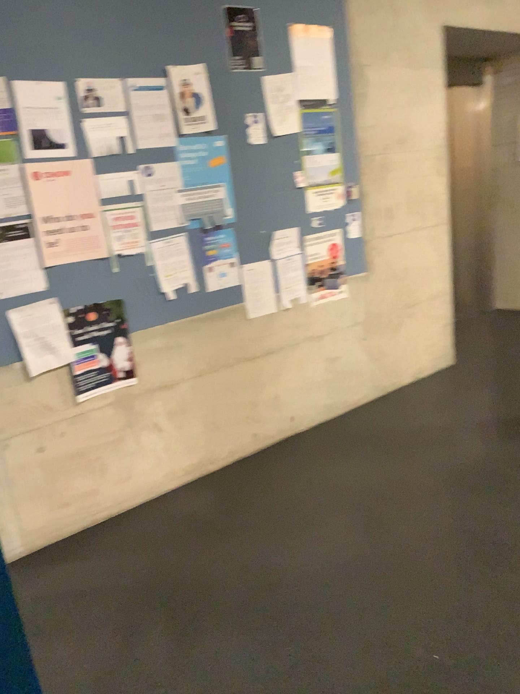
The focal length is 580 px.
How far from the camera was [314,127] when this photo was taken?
3.17 m

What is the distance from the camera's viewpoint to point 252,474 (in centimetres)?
302

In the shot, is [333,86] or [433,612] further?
[333,86]

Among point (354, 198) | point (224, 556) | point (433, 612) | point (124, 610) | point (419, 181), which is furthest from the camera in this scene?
point (419, 181)

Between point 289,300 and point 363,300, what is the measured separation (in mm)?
581

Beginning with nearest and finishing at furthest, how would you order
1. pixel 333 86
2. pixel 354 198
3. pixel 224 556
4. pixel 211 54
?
pixel 224 556, pixel 211 54, pixel 333 86, pixel 354 198

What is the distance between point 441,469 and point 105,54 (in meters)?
2.44

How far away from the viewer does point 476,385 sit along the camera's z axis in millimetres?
3830

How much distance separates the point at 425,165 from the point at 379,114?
0.52 m

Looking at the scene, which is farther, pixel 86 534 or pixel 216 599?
pixel 86 534

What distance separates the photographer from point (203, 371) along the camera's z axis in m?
2.98

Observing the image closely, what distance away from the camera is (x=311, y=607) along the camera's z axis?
2020 millimetres

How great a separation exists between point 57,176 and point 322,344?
1.75m

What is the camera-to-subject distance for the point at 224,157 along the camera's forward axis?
2865 mm

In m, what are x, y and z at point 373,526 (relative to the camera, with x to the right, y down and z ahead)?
(0.49, 0.79, 2.45)

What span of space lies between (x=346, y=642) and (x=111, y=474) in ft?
4.50

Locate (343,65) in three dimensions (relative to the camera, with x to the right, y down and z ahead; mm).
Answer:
(474, -1524, 3207)

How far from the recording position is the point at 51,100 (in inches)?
92.4

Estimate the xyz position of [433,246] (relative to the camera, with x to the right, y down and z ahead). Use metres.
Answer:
(1.19, -0.63, 3.92)

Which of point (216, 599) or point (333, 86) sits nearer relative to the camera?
point (216, 599)

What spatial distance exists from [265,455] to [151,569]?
1.03 metres

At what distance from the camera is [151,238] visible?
270cm

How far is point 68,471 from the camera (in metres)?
2.62
